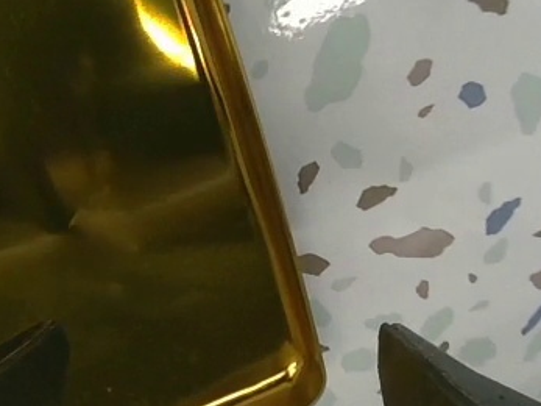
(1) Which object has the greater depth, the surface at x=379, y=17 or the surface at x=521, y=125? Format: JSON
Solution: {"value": "surface at x=521, y=125"}
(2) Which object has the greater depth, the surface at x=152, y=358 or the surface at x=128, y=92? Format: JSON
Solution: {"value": "surface at x=152, y=358"}
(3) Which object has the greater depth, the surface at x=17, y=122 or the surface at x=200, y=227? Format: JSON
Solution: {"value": "surface at x=200, y=227"}
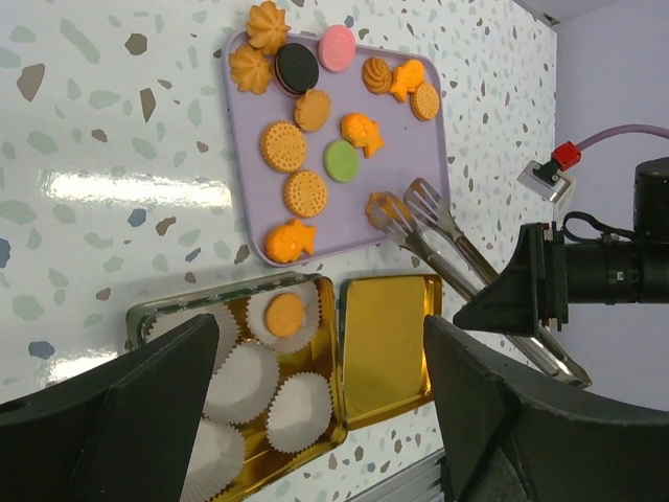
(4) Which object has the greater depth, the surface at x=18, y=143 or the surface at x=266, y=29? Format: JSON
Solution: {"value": "surface at x=266, y=29"}
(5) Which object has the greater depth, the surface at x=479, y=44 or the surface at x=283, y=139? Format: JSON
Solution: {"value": "surface at x=479, y=44"}
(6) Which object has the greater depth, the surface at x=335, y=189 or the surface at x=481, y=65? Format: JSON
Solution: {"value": "surface at x=481, y=65"}
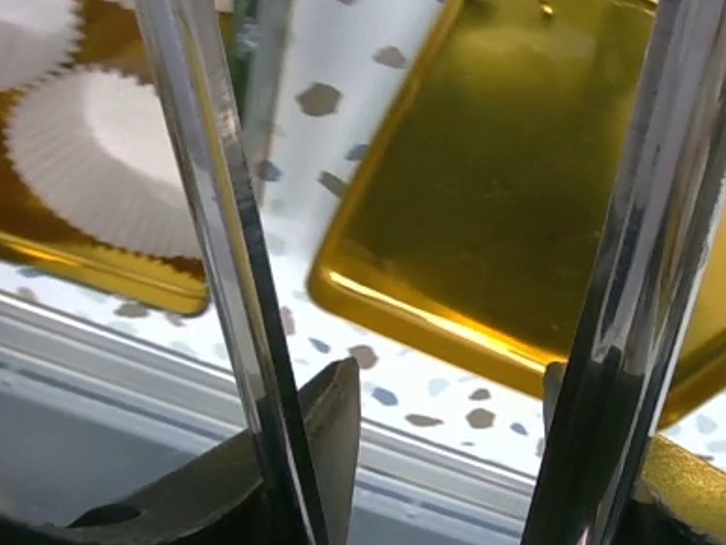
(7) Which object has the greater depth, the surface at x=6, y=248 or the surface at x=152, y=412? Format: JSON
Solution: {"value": "surface at x=152, y=412"}
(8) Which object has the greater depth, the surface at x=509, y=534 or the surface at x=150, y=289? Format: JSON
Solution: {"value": "surface at x=509, y=534"}
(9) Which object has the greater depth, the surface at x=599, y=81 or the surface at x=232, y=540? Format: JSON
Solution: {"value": "surface at x=599, y=81"}
